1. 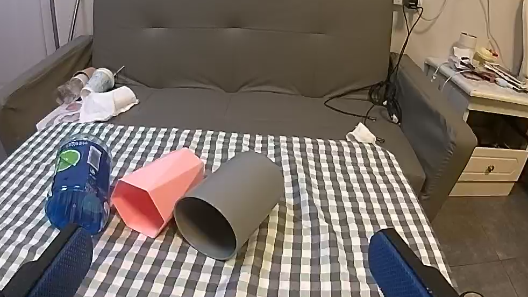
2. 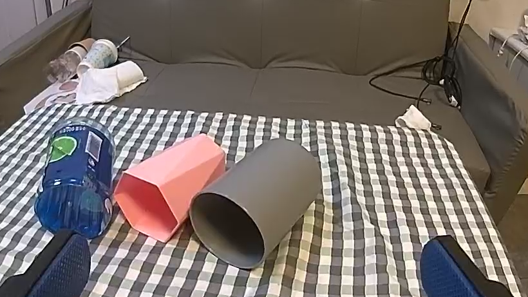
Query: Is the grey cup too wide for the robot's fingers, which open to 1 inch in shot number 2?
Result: Yes
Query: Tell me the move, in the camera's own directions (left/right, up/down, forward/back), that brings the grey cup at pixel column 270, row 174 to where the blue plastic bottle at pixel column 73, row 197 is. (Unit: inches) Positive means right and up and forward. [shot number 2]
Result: -6.2, -0.8, -0.5
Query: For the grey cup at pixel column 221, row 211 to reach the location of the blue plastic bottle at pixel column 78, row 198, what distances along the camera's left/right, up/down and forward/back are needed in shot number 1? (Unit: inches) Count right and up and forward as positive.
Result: -5.4, 0.0, 0.9
